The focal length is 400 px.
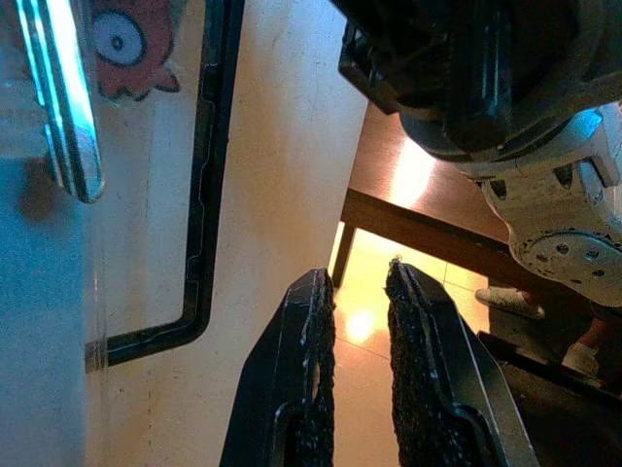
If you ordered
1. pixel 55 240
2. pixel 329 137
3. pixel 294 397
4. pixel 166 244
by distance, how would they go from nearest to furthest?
pixel 294 397 < pixel 55 240 < pixel 166 244 < pixel 329 137

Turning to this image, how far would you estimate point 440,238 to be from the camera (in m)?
0.572

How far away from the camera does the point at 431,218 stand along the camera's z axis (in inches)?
23.99

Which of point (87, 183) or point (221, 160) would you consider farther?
point (221, 160)

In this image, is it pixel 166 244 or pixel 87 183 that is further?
pixel 166 244

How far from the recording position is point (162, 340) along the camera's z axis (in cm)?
14.4

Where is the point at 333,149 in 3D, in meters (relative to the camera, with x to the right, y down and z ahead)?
(0.015, -0.061, 0.292)

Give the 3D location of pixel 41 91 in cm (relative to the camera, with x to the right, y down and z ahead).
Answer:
(-4.7, -2.4, 6.9)

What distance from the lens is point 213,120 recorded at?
0.131 m

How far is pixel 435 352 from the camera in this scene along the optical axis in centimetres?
7.2

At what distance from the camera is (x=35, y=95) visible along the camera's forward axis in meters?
0.070

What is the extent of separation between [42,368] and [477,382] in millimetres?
97

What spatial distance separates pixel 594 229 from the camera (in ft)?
0.554

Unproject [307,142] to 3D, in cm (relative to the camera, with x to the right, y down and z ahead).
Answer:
(-0.4, -5.4, 23.9)

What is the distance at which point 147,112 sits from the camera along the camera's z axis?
4.33 inches

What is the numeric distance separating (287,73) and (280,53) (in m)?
0.013

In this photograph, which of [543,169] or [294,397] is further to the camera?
[543,169]

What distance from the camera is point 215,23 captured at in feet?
0.386

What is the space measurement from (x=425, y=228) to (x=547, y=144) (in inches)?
17.63

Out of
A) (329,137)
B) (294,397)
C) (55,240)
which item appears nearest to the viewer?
(294,397)

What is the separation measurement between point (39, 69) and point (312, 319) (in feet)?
0.217

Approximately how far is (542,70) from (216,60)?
9.0 cm

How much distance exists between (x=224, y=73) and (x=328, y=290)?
0.078m
